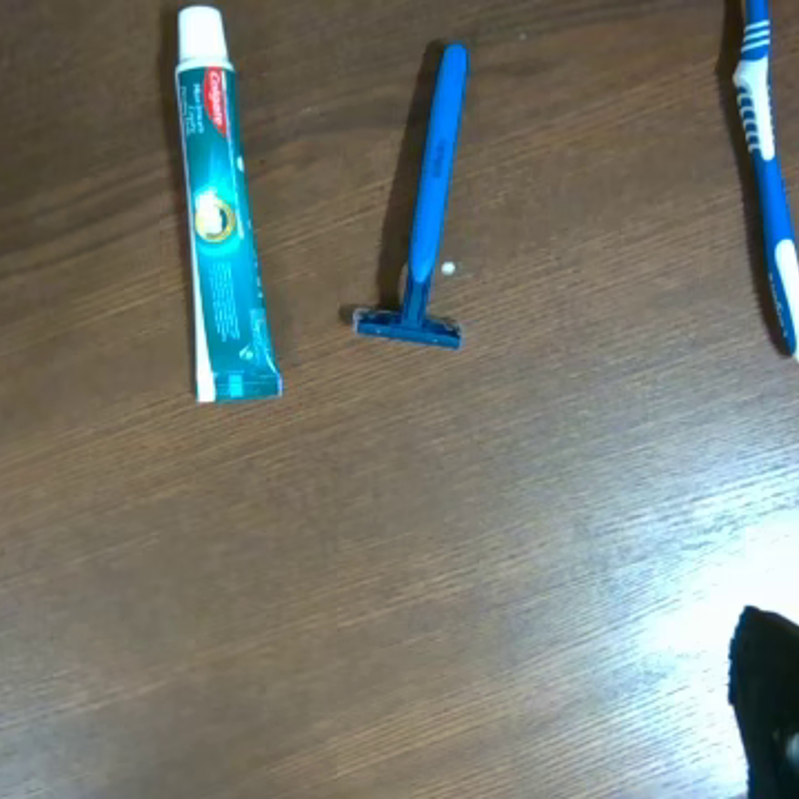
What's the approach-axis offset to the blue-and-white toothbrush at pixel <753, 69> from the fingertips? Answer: 22.6 cm
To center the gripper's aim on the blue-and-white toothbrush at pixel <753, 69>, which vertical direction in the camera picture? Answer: Up
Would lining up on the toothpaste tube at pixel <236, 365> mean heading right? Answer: No
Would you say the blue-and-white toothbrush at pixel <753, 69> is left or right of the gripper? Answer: Right
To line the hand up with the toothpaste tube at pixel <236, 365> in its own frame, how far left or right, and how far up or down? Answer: Left 3.8 cm / down 3.5 cm
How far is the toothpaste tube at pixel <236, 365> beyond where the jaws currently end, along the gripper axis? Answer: 19.1 cm
